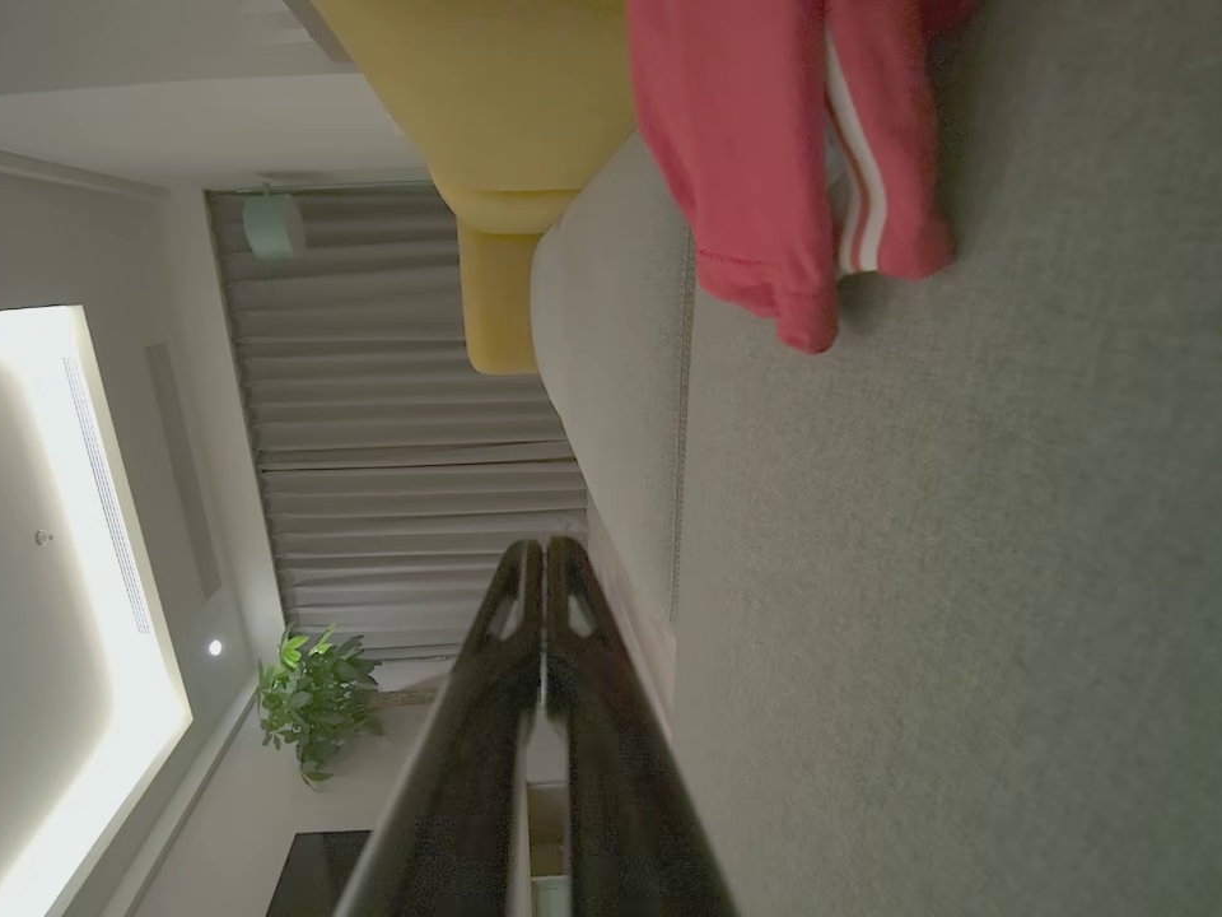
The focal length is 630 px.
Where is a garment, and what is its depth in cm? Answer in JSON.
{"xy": [772, 78], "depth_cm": 15.7}
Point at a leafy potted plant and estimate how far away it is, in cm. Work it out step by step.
Pixel: (318, 685)
Edge pixels: (258, 713), (370, 702)
Size in the image = sqrt((370 - 258)^2 + (713 - 702)^2) = 113 px
True size: about 60.4 cm
Distance from the camera = focal length * true size / size in the image = 630 * 60.4 / 113 = 336.7 cm
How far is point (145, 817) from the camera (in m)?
2.93
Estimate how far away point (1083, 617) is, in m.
0.12
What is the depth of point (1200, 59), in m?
0.09
